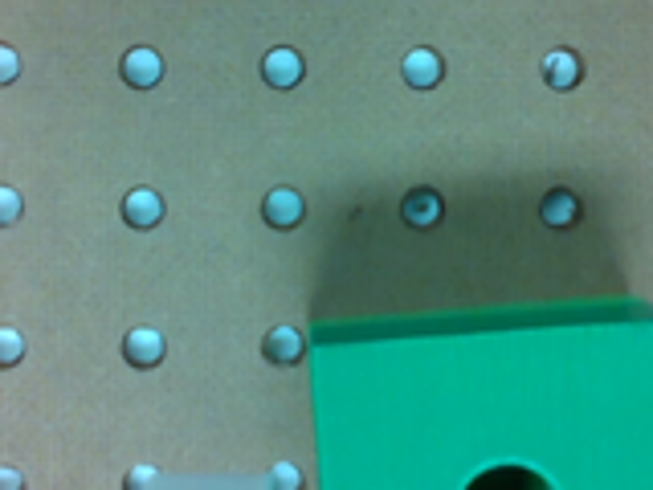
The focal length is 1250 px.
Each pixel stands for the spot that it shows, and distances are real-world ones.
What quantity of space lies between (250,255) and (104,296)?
0.027 m

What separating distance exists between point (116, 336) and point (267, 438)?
0.033 m

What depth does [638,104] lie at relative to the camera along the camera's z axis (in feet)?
0.742

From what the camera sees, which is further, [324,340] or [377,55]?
[377,55]

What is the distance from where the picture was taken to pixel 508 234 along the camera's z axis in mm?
228

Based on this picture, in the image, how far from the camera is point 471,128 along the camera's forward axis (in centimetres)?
22.6

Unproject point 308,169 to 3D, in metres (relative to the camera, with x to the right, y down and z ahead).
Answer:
(-0.003, -0.014, 0.226)

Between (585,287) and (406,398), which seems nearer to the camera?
(406,398)

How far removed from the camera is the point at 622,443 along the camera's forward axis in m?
0.201

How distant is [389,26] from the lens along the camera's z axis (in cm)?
22.3

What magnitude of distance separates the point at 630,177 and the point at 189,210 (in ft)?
0.264

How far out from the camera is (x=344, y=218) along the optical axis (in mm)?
227

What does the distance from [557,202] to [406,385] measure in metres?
0.053

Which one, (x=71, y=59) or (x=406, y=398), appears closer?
(x=406, y=398)

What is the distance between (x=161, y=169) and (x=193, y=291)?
0.023 meters

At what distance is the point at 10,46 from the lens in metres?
0.222

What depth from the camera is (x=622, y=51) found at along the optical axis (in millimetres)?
225

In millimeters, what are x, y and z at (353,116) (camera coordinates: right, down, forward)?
(5, -23, 225)

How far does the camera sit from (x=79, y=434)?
0.229 metres

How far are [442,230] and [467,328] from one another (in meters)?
0.028

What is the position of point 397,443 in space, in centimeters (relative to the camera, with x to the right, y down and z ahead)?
(1.1, 3.1, 19.9)
